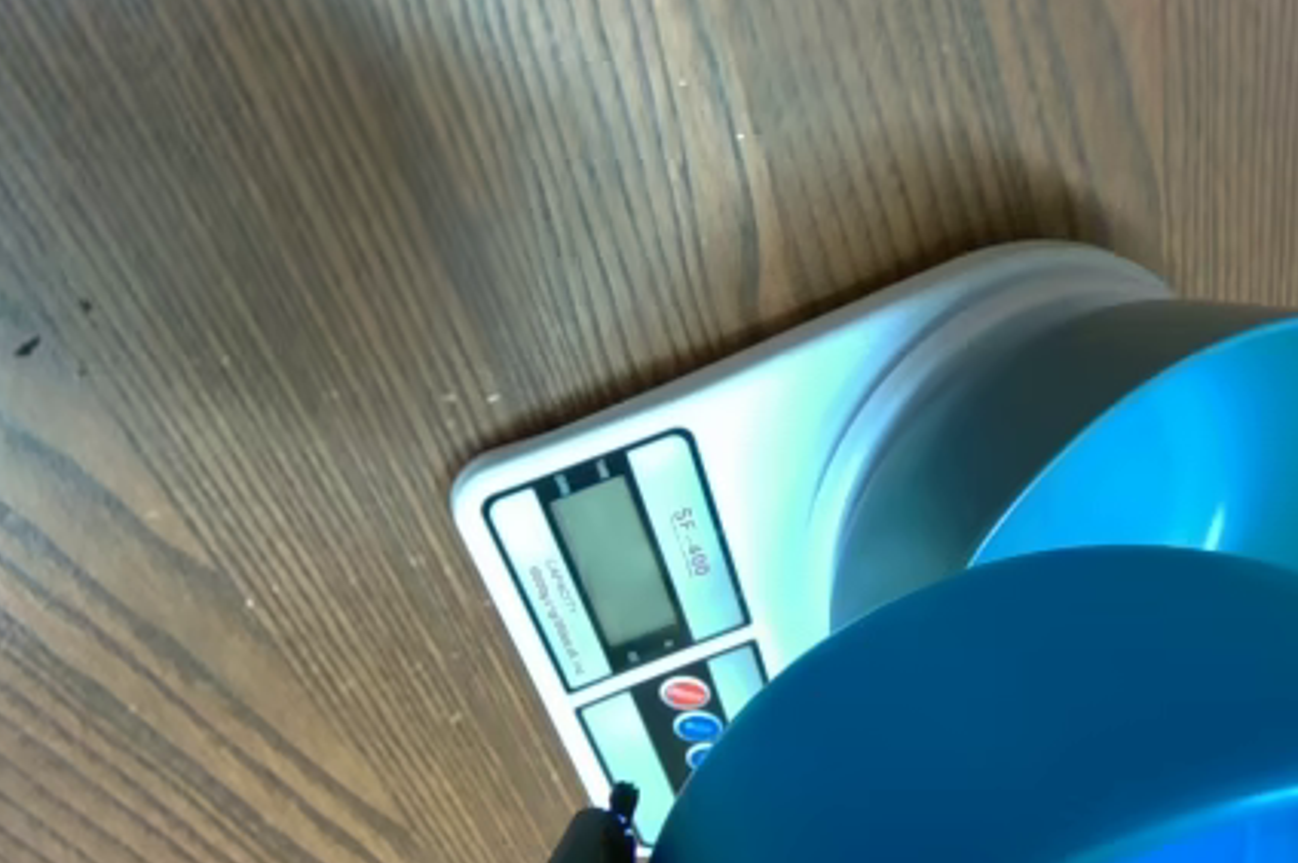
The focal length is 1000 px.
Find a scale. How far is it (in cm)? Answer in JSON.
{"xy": [711, 518], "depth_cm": 26.1}
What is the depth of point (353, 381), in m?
0.233
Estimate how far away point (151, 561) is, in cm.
23.5
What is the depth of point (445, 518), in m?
0.257
